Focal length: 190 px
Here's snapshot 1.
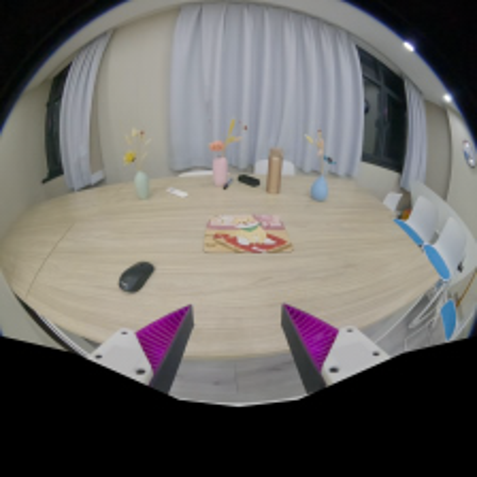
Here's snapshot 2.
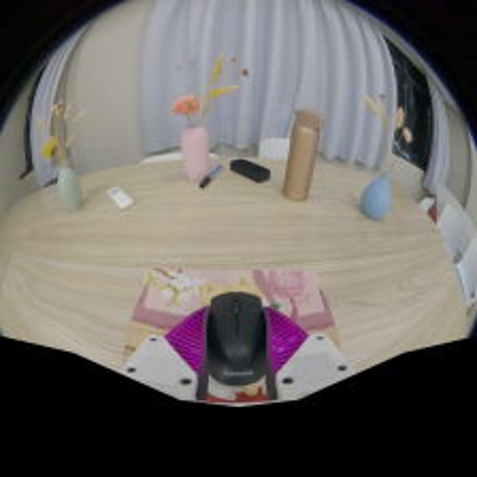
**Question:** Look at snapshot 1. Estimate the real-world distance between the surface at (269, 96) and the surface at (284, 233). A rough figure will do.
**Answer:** I'd say 1143 millimetres.

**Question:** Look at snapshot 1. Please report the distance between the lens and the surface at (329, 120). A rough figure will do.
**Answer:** I'd say 1172 millimetres.

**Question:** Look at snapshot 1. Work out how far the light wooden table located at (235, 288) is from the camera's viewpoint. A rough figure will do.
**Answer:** 408 millimetres.

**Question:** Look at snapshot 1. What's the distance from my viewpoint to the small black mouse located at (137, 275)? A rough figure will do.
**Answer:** Roughly 384 millimetres.

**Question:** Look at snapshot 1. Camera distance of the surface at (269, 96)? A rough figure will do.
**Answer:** Maybe 1074 millimetres.

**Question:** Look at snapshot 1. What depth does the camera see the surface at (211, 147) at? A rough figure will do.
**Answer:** Somewhere near 760 millimetres.

